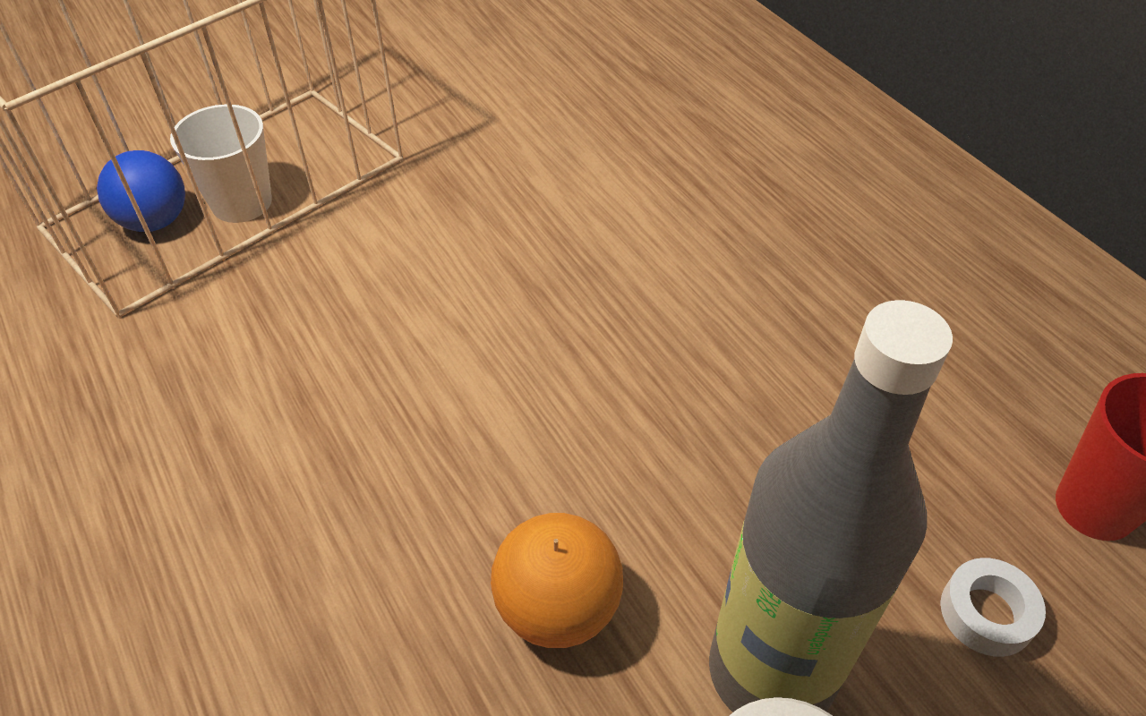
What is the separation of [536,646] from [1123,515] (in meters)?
0.37

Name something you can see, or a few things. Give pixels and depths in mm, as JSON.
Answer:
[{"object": "ball", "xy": [147, 188], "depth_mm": 765}]

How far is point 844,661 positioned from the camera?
0.47m

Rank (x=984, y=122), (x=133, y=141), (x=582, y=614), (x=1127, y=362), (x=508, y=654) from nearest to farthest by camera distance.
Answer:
1. (x=582, y=614)
2. (x=508, y=654)
3. (x=1127, y=362)
4. (x=133, y=141)
5. (x=984, y=122)

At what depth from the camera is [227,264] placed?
78.6 centimetres

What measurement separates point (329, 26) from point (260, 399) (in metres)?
0.50

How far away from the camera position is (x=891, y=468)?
0.38 meters

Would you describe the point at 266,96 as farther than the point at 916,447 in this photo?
Yes

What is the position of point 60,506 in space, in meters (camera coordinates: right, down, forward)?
(-0.342, 0.099, 0.640)

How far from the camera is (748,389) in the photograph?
701 mm

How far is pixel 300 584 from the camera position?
1.977 ft

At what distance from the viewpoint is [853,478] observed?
1.243 ft

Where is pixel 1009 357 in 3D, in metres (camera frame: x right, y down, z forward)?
(0.328, 0.000, 0.720)

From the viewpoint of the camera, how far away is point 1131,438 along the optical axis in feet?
2.02

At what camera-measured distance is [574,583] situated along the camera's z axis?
20.85 inches

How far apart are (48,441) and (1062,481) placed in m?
0.69

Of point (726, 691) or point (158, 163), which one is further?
point (158, 163)

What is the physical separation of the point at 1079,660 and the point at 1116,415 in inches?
6.07
